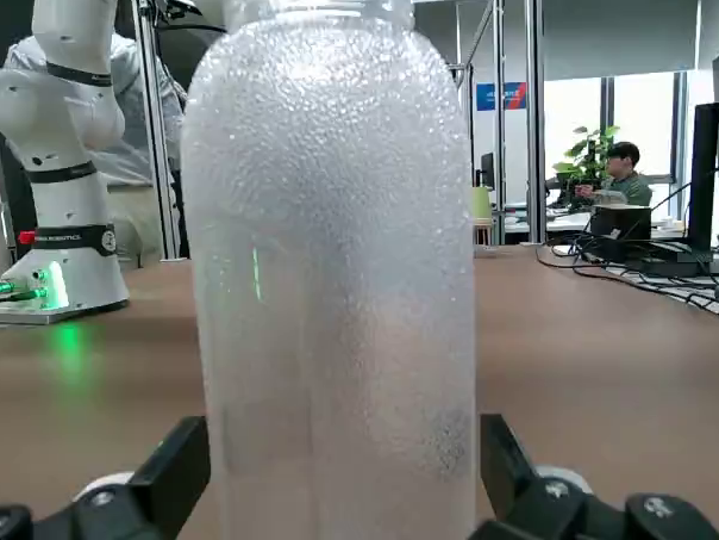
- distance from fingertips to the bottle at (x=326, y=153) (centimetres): 9.1
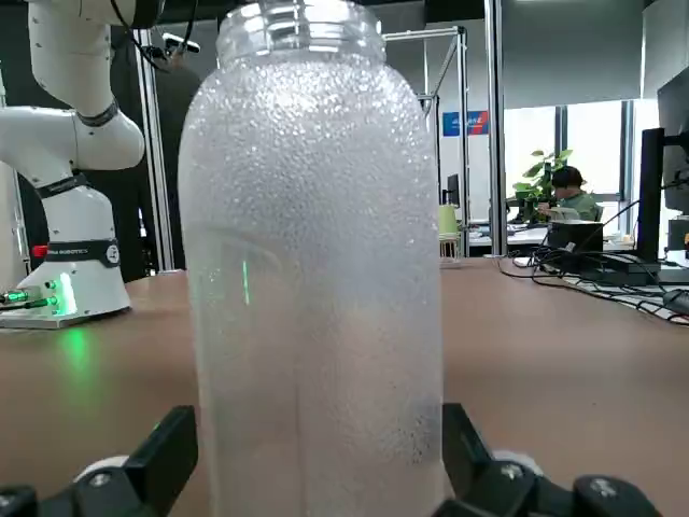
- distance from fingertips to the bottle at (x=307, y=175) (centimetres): 8.8
